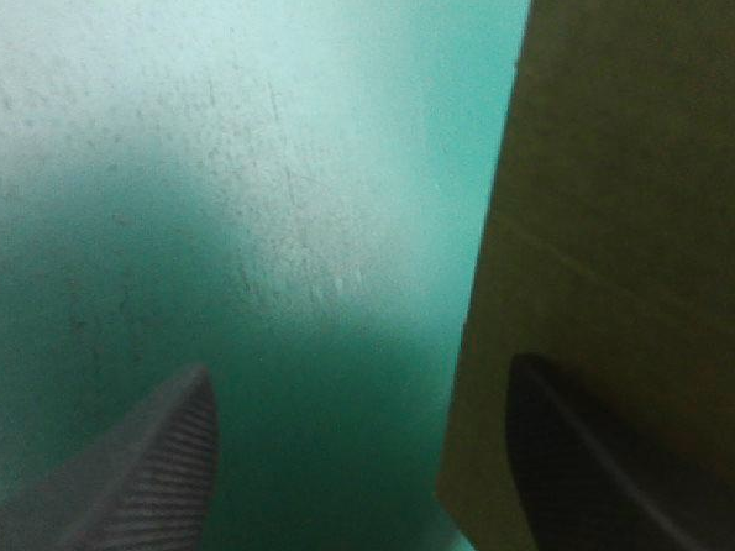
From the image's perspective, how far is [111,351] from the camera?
0.963 feet

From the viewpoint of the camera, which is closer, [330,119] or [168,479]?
[168,479]

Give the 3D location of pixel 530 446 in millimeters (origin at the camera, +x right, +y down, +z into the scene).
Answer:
(28, 29, 108)

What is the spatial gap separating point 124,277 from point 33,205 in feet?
0.17

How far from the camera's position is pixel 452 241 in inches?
20.53

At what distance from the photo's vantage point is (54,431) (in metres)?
0.27

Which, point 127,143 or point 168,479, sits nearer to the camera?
point 168,479

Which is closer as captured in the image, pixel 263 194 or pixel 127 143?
pixel 127 143

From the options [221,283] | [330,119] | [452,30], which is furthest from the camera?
[452,30]

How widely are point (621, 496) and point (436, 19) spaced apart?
1.736ft

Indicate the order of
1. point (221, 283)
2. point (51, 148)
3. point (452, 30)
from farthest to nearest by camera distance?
point (452, 30) → point (221, 283) → point (51, 148)

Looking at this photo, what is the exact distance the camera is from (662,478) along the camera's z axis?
3.05 inches

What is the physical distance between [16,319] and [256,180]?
0.500 feet

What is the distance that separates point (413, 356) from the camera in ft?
1.53

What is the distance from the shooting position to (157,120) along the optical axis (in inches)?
12.70

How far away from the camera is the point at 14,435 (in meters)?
0.26

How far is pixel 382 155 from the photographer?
45.9 centimetres

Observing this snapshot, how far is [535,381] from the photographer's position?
0.10 metres

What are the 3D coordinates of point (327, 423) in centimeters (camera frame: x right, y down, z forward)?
(-2.5, 9.4, 39.5)

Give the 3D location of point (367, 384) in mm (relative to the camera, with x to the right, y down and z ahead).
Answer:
(0, 75, 427)

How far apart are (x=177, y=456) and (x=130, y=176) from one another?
0.24 m

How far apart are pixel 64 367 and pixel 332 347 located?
17.0 cm

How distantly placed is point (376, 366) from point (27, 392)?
22.9cm
